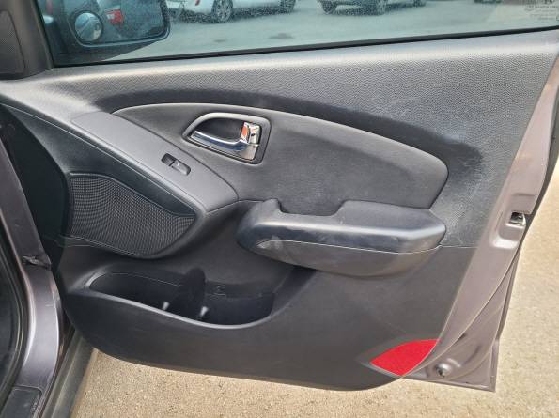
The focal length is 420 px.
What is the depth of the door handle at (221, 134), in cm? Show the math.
Edges: (186, 128), (264, 150)
Real size ≈ 14.5 cm
Apparent size = √((264 − 186)² + (150 − 128)²) = 81 px
Depth = focal length × real size ÷ apparent size = 420 × 14.5 ÷ 81 = 75.2 cm
